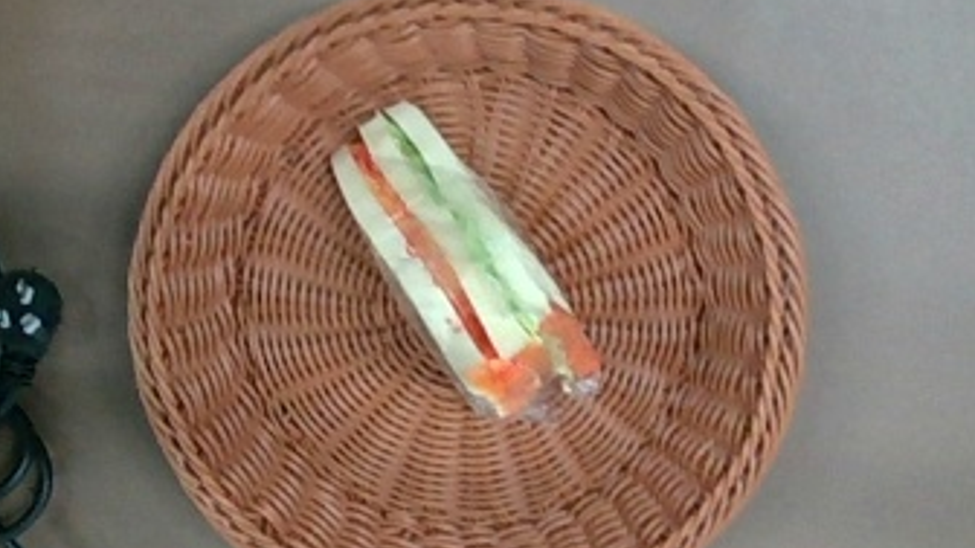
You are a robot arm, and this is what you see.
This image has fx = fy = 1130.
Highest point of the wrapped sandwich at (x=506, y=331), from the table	13.0 centimeters
